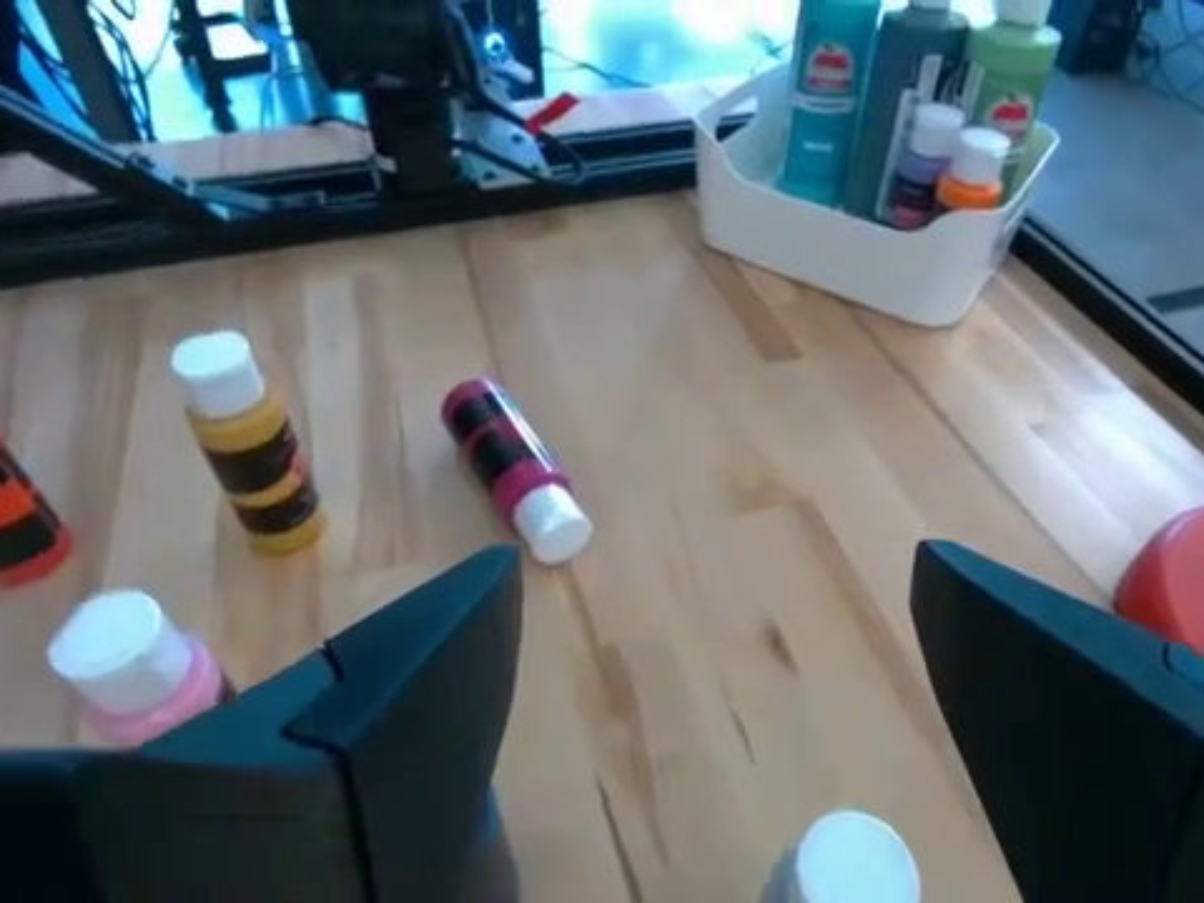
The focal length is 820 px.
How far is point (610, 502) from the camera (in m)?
0.379
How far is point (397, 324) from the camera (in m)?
0.472
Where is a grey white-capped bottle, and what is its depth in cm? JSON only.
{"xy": [846, 864], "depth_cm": 17.5}
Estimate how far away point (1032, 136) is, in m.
0.477
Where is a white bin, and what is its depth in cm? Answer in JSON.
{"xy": [911, 274], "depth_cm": 45.9}
